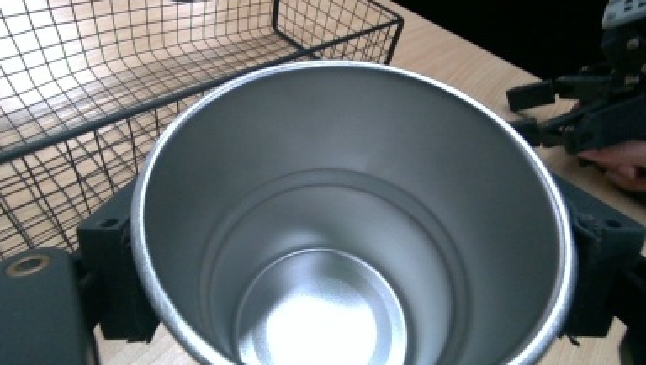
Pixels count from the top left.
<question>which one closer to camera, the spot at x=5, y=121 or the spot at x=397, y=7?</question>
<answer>the spot at x=5, y=121</answer>
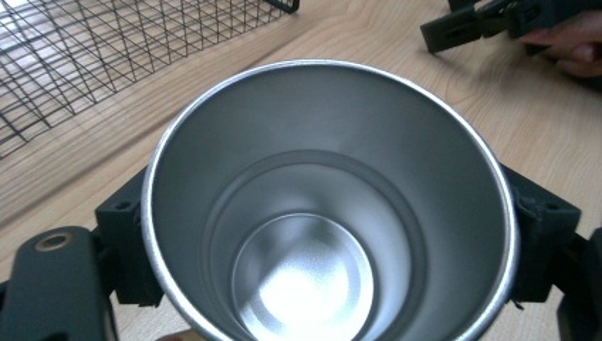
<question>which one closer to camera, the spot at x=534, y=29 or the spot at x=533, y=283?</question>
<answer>the spot at x=533, y=283</answer>
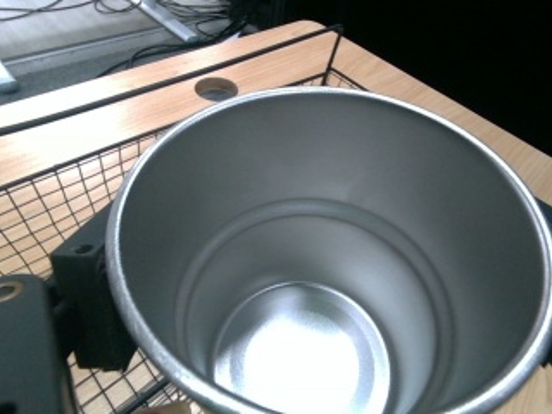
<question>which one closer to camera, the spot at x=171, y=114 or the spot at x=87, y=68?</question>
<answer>the spot at x=171, y=114</answer>
